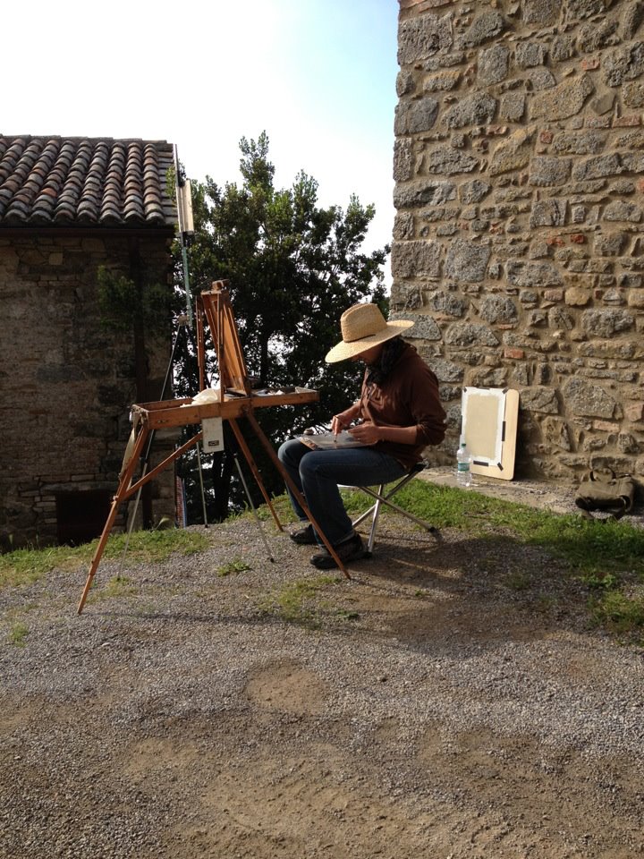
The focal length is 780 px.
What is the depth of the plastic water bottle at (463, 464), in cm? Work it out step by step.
Endpoints: (462, 442), (464, 486)
Real size ≈ 32.2 cm
Size in pixels = √((464 - 462)² + (486 - 442)²) = 44 px
Depth = focal length · real size / size in pixels = 780 · 32.2 / 44 = 570.8 cm
